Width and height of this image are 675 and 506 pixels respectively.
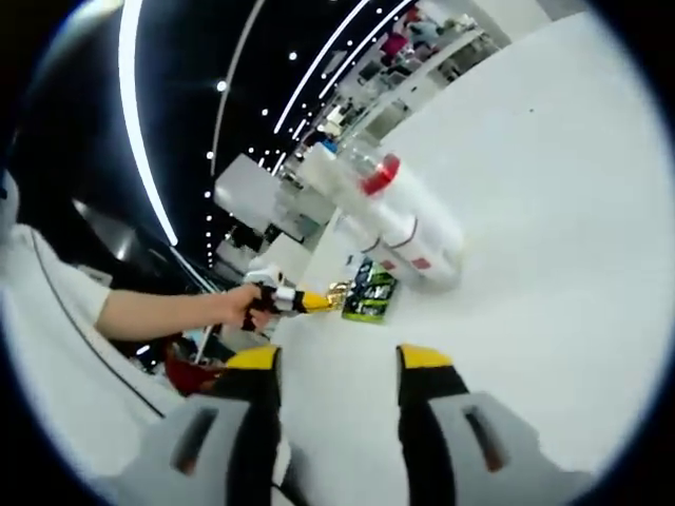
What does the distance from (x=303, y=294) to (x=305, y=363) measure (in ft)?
0.42

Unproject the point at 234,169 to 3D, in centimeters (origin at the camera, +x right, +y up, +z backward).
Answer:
(-223.9, 174.0, -413.9)

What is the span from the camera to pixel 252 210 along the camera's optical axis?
13.711 ft

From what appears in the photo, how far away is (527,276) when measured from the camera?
13.0 cm

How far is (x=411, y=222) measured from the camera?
17.4 cm

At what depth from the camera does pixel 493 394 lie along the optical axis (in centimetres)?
10.2

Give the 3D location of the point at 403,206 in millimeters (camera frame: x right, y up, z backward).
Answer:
(53, 37, -175)

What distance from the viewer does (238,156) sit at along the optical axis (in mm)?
4219

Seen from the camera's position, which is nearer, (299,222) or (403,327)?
(403,327)

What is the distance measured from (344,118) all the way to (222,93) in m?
3.21

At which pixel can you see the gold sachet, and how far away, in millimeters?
[338, 292], 402 millimeters

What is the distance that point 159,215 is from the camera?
8.315 feet

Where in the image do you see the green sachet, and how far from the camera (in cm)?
(370, 294), 31.7 cm

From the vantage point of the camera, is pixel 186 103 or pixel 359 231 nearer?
pixel 359 231

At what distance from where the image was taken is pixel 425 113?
625mm

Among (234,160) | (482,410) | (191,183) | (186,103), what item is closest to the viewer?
(482,410)

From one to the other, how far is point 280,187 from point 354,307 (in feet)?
13.21

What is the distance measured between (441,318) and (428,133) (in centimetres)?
50.0

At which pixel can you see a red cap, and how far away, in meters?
[381, 177], 0.177 meters

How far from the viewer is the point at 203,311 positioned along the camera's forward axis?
344 millimetres
